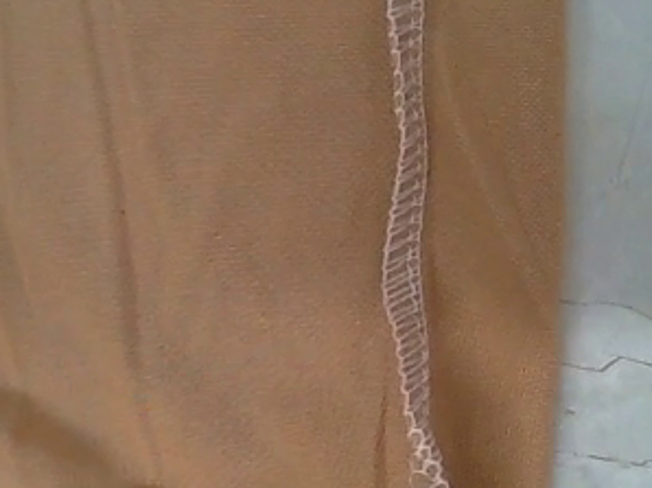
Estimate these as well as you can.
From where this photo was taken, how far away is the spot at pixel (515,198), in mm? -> It's 142 mm away.
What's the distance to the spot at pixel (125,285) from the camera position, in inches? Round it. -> 6 in from the camera.
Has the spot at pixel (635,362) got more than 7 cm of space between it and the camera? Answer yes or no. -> yes
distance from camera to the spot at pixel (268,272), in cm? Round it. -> Roughly 15 cm from the viewpoint.
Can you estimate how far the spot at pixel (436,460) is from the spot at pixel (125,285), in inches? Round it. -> Somewhere around 3 in.
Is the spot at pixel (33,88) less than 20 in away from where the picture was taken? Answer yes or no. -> yes
